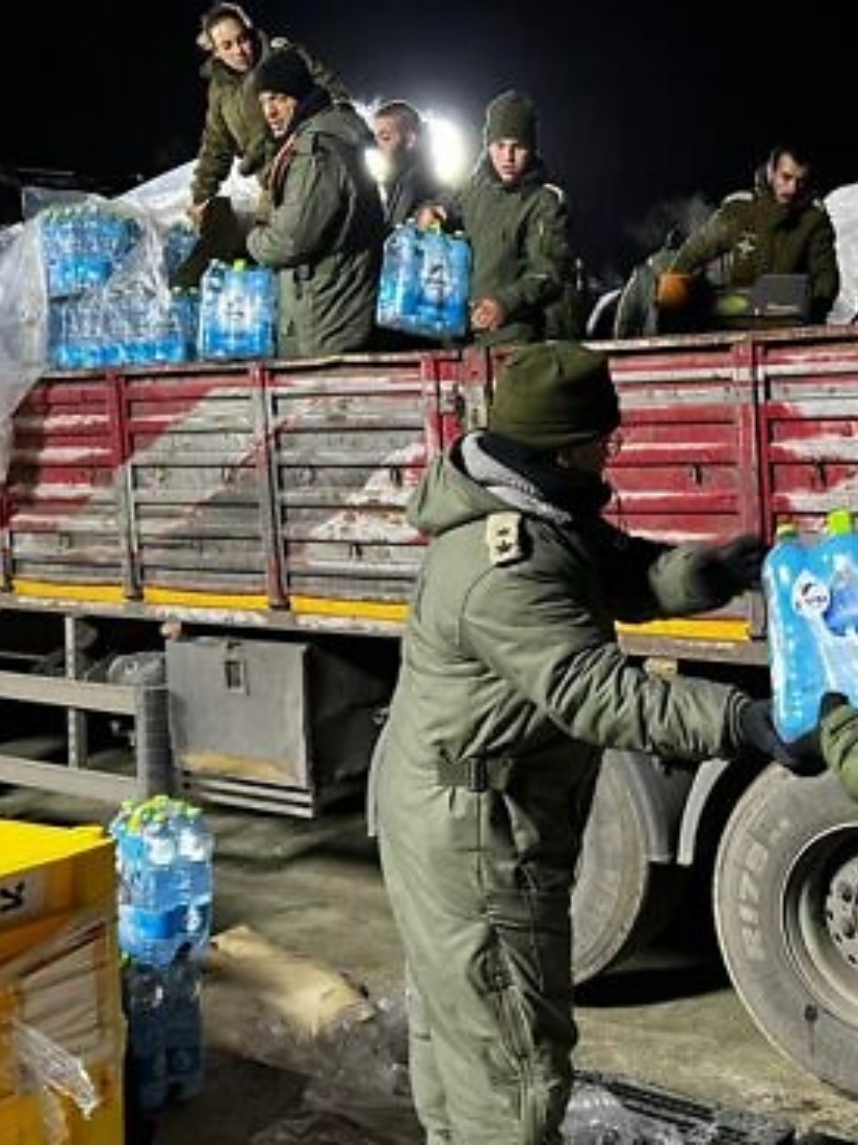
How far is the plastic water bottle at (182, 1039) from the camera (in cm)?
421.5
